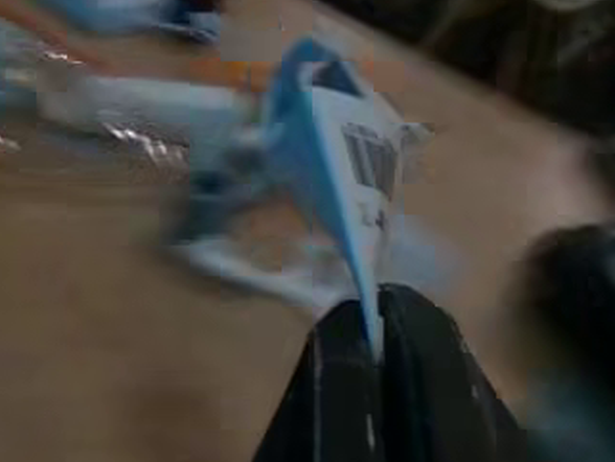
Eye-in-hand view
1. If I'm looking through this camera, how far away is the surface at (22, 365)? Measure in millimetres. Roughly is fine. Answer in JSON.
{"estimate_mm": 281}
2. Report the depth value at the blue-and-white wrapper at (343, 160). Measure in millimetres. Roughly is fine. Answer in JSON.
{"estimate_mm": 115}
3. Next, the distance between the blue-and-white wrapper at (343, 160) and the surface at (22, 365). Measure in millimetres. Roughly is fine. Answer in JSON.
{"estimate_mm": 207}
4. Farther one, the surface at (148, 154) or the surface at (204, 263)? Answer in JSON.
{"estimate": "surface at (148, 154)"}
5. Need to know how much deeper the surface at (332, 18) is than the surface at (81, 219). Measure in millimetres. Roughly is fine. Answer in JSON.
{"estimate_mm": 332}
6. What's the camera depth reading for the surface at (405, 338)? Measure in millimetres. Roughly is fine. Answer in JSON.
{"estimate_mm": 88}
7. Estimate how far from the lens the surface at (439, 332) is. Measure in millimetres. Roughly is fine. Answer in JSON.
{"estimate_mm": 89}
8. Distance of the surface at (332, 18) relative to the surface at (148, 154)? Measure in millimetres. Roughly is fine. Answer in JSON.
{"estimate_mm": 344}
